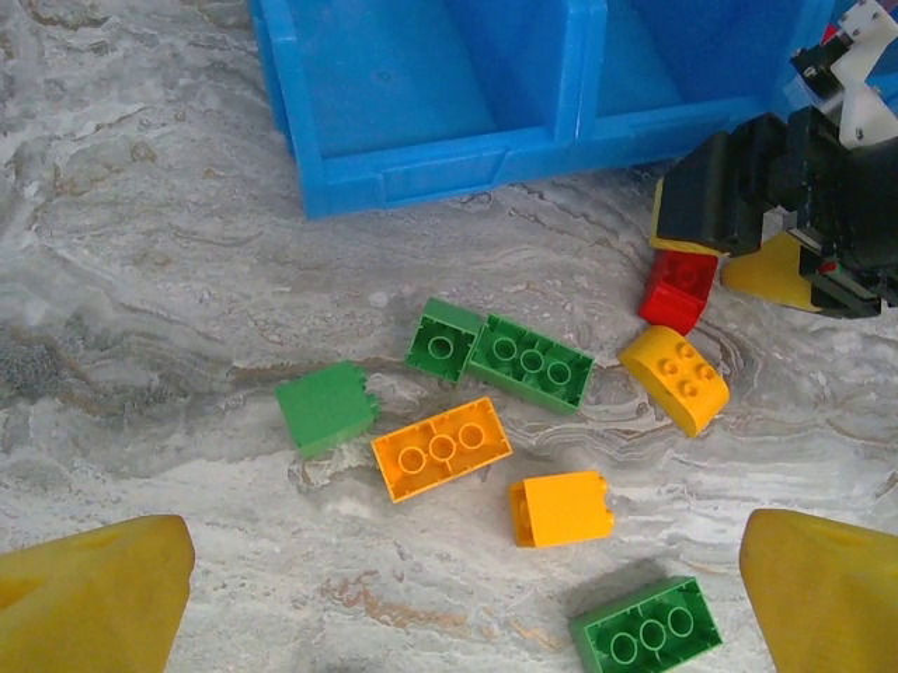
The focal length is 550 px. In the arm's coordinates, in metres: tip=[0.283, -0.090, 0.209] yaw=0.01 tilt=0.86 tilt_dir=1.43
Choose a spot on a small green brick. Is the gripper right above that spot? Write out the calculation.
Small green brick: at (329, 410)
Where the gripper would land: (397, 561)
Gap right in the picture ≈ -0.037 m
Gap up in the picture ≈ 0.065 m
Picture right, in the arm's axes = (cos(yaw), sin(yaw)) = (cos(0.01), sin(0.01)) = (1.000, 0.010)
Picture up, in the arm's axes = (-sin(yaw), cos(yaw)) = (-0.010, 1.000)
Move = gap right × picture right + gap up × picture up = -0.037 × (1.000, 0.010) + 0.065 × (-0.010, 1.000) = (-0.038, 0.065) m
New position = tip + move = (0.283, -0.090) + (-0.038, 0.065) = (0.245, -0.025) m
Distance to move = √((-0.038)² + 0.065²) = 0.075 m
Lined up (within 0.02 m)? 0.075 ≥ 0.02, so no
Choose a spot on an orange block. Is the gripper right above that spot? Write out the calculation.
Orange block: at (451, 445)
Where the gripper would land: (397, 561)
Gap right in the picture ≈ 0.024 m
Gap up in the picture ≈ 0.054 m
Picture right, in the arm's axes = (cos(yaw), sin(yaw)) = (cos(0.01), sin(0.01)) = (1.000, 0.010)
Picture up, in the arm's axes = (-sin(yaw), cos(yaw)) = (-0.010, 1.000)
Move = gap right × picture right + gap up × picture up = 0.024 × (1.000, 0.010) + 0.054 × (-0.010, 1.000) = (0.023, 0.054) m
New position = tip + move = (0.283, -0.090) + (0.023, 0.054) = (0.306, -0.036) m
Distance to move = √(0.023² + 0.054²) = 0.059 m
Lined up (within 0.02 m)? 0.059 ≥ 0.02, so no
